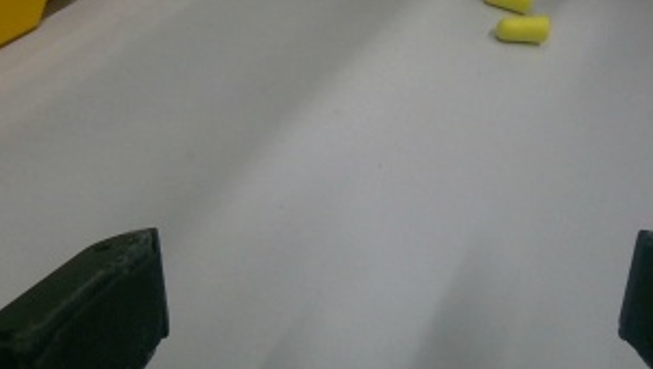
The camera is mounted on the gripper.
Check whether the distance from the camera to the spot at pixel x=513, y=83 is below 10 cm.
Nope.
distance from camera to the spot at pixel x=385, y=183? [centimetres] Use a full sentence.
The camera sees the spot at pixel x=385, y=183 at a depth of 17.3 cm.
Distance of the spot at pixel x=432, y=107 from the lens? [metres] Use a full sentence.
The camera is separated from the spot at pixel x=432, y=107 by 0.200 m.
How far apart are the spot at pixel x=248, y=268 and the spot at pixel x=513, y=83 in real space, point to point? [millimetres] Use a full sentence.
The actual distance between the spot at pixel x=248, y=268 and the spot at pixel x=513, y=83 is close to 147 mm.
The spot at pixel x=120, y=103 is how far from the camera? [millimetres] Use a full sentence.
The spot at pixel x=120, y=103 sits 187 mm from the camera.
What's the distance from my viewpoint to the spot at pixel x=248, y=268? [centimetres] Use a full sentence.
The depth of the spot at pixel x=248, y=268 is 14.8 cm.
